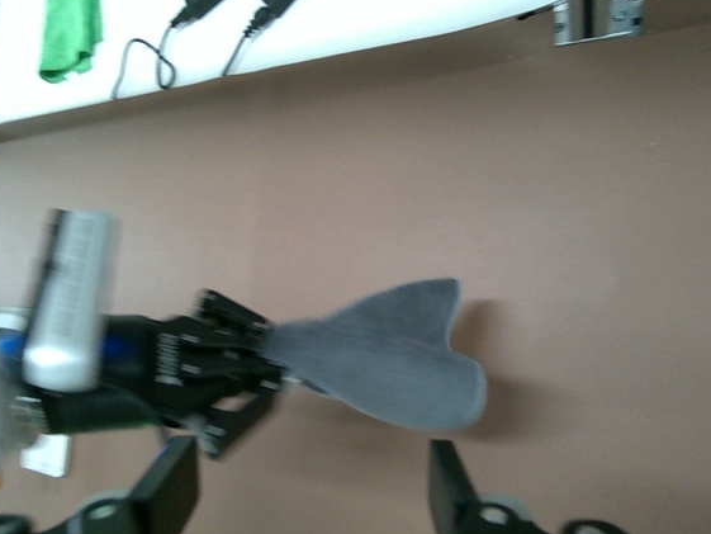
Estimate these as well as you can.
distance from camera to the spot at pixel (230, 387) = 0.356 m
distance from camera to the spot at pixel (570, 426) = 0.487 m
distance from camera to the towel at (397, 359) = 0.388 m
distance from camera to the spot at pixel (5, 193) = 0.989 m
distance from camera to the spot at pixel (212, 169) = 0.750 m
distance from camera to the spot at pixel (601, 110) = 0.521 m
dist the towel at (397, 359) to the spot at pixel (212, 169) = 0.494 m
